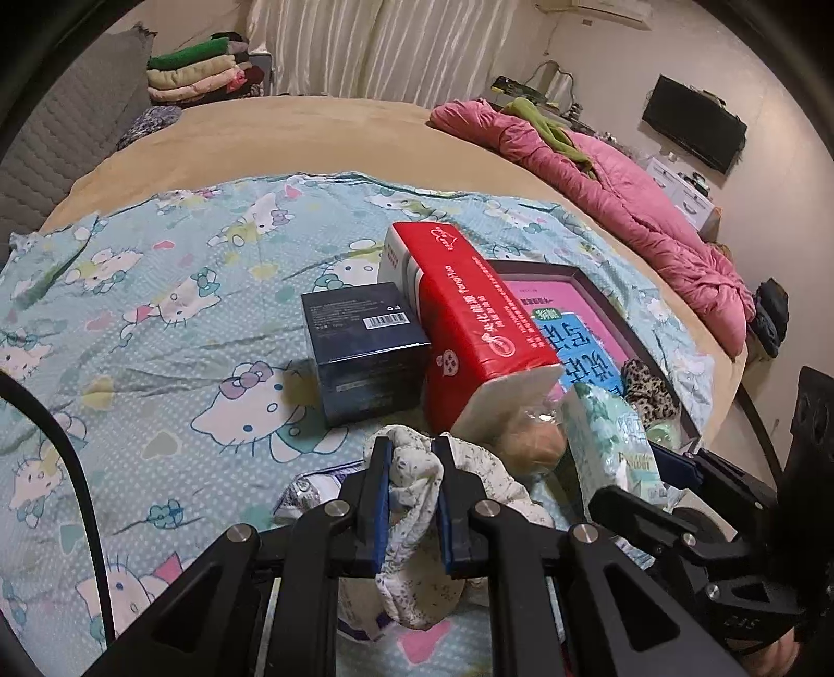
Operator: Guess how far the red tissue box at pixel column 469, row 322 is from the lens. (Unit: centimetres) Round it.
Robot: 19 cm
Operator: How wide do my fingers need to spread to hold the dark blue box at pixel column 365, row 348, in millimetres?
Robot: 72 mm
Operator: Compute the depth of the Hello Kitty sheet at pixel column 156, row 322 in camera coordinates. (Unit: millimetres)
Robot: 224 mm
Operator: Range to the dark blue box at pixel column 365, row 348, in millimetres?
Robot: 192 mm
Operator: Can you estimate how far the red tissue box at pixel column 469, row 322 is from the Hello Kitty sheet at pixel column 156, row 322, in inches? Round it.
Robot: 11 in
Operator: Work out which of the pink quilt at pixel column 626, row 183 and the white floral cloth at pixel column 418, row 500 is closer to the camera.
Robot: The white floral cloth
